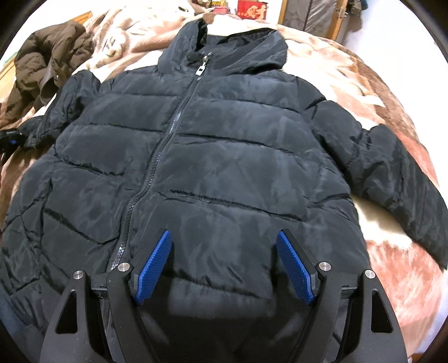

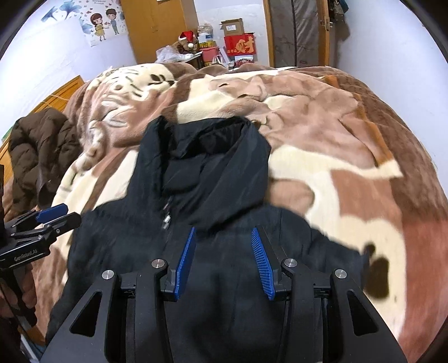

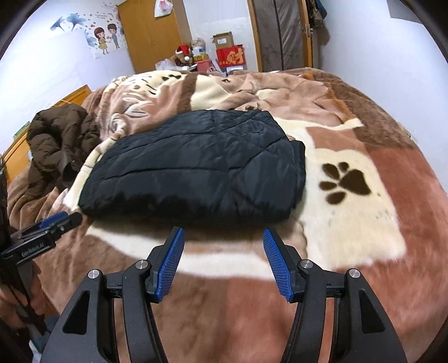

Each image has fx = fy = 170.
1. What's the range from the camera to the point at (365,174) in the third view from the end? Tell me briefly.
16.4 cm or so.
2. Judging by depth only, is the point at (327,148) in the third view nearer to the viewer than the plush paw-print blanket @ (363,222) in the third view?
no
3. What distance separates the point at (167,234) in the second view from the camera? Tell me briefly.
25.5 cm.
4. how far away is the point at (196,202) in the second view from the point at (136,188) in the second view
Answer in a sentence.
My estimate is 13.7 cm.
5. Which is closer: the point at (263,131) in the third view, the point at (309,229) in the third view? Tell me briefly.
The point at (309,229) in the third view, it seems.
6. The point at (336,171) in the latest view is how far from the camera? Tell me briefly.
Looks like 31.0 cm.
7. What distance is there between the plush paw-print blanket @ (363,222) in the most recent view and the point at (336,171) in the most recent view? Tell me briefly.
approx 13.2 cm
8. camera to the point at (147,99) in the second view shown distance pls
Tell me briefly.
Approximately 49.8 cm.
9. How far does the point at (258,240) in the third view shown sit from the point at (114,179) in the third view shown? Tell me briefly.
About 30.0 cm.
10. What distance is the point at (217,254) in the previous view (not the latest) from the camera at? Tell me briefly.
Approximately 19.9 cm.
